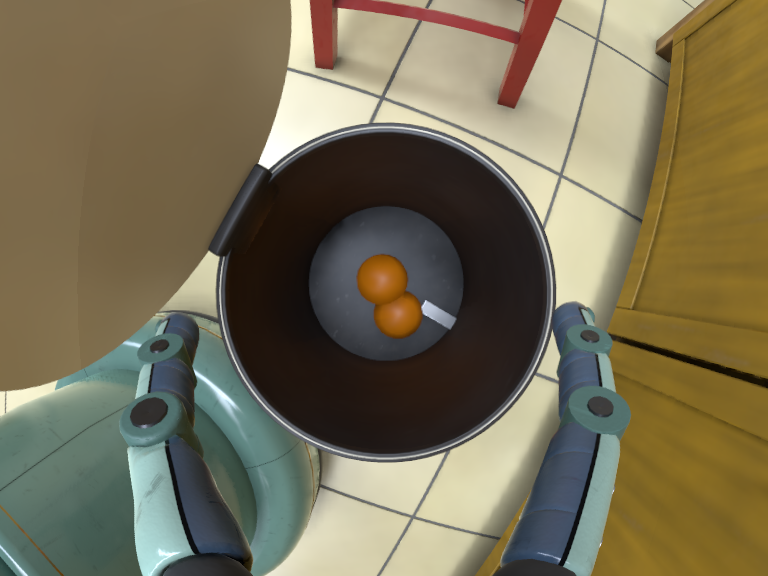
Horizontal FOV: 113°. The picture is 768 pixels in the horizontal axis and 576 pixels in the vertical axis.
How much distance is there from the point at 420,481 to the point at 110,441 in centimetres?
50.6

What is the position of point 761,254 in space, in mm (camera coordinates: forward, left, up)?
(256, -373, 33)

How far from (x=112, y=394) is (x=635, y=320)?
650 mm

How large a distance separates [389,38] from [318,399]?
1.977 ft

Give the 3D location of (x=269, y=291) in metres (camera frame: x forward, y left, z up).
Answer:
(0.380, 0.115, -0.004)

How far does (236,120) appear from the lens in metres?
0.199

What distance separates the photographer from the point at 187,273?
24.2 cm

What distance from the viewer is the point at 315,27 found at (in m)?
0.482

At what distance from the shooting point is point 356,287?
0.584 meters

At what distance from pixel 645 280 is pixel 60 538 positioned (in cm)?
69.0

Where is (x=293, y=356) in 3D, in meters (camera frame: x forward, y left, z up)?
(0.388, 0.093, -0.070)

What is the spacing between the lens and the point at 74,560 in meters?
0.169

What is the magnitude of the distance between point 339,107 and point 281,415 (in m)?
0.515

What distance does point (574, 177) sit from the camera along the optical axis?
60.2 centimetres

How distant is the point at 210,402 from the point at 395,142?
372mm

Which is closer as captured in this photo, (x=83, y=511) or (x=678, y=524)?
(x=83, y=511)

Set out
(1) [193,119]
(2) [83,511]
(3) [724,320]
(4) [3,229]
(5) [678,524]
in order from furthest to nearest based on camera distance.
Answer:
(3) [724,320] > (5) [678,524] > (2) [83,511] > (1) [193,119] > (4) [3,229]

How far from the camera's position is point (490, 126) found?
0.600m

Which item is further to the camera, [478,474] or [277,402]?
[478,474]

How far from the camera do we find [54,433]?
0.247m

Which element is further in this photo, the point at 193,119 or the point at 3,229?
the point at 193,119

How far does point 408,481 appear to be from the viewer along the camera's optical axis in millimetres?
624

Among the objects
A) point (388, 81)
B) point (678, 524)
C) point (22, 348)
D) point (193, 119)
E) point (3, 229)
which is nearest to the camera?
point (3, 229)
